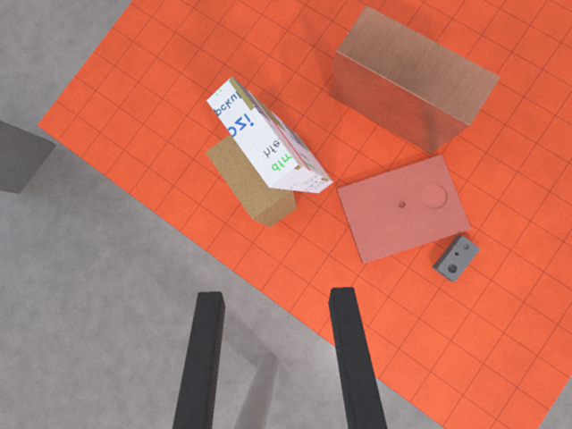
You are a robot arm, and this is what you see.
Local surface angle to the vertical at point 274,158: 75°
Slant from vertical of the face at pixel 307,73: 90°
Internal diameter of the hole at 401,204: 0.011 metres
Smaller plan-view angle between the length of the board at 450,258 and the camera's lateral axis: 51°
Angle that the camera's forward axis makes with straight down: 7°
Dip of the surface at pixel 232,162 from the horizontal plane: 0°
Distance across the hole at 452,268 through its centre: 0.014 metres
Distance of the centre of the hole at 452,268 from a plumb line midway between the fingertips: 0.232 metres
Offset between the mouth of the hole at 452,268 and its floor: 0.008 metres
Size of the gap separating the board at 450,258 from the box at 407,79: 0.136 metres
